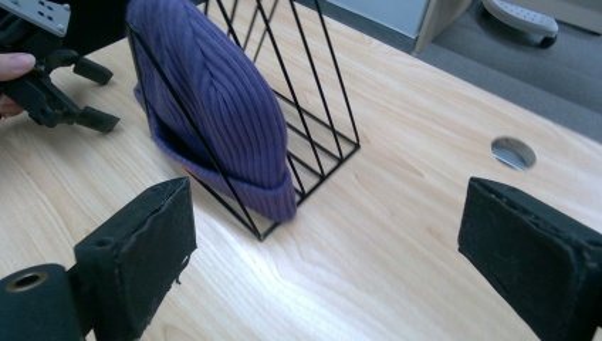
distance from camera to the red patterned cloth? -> Not in view
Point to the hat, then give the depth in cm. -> (213, 112), 21.6 centimeters
